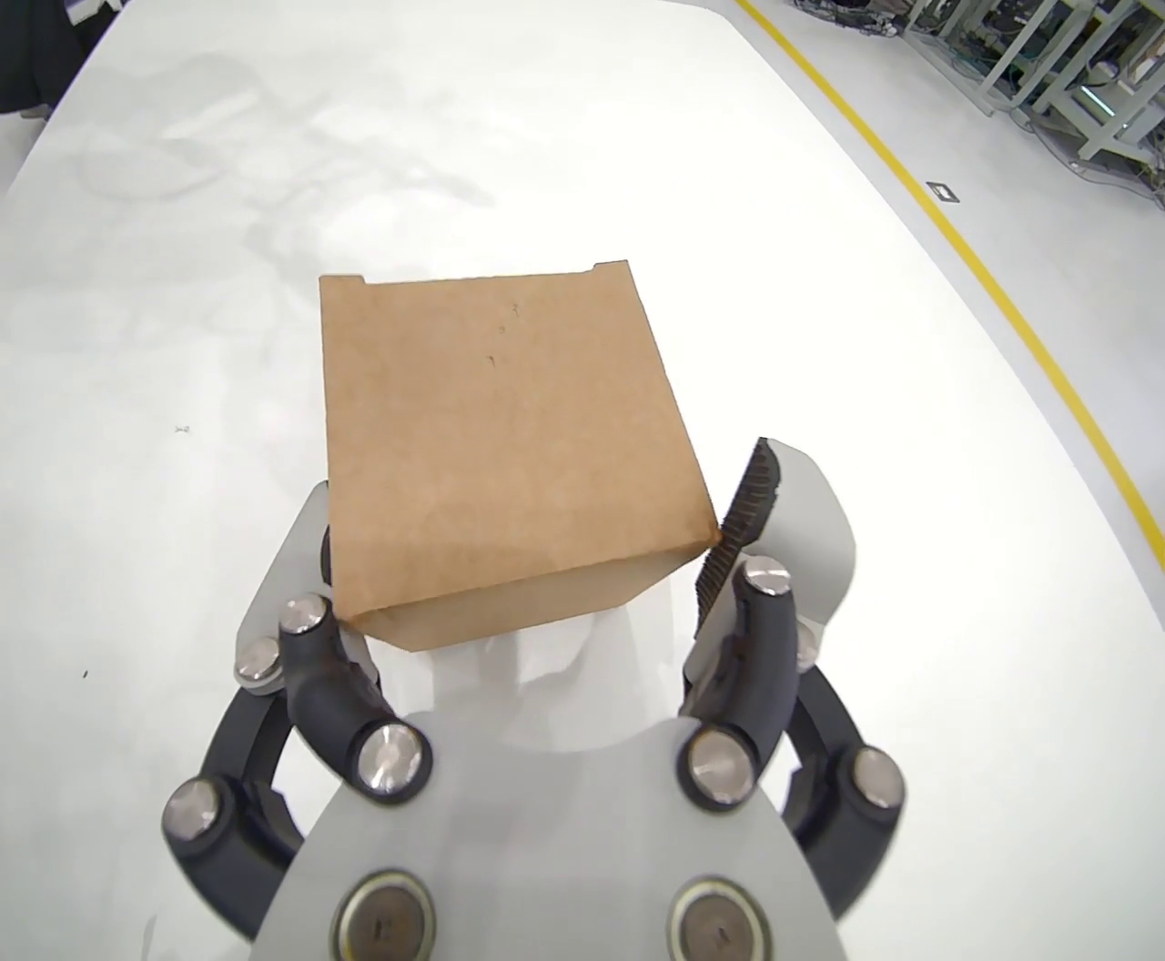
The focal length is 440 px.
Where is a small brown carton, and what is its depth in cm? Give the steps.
Pixel: (501, 437)
Endpoints: (328, 465), (692, 447)
Apparent size = sqrt((692 - 328)^2 + (465 - 447)^2) = 364 px
Actual size ≈ 7.6 cm
Distance from the camera = focal length * actual size / apparent size = 440 * 7.6 / 364 = 9.2 cm
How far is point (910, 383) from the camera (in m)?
0.25
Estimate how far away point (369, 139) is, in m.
0.27
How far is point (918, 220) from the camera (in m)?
1.54
